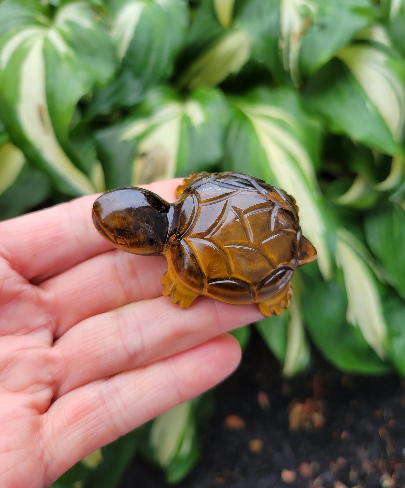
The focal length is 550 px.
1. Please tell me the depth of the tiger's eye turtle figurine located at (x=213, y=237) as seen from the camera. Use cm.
14.2cm
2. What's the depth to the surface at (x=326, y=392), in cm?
20.3cm
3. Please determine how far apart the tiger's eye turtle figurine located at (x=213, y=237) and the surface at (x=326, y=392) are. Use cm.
9.4cm
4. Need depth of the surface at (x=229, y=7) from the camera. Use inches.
7.2in
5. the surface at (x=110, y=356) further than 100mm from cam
yep
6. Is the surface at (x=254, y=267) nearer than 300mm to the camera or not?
yep
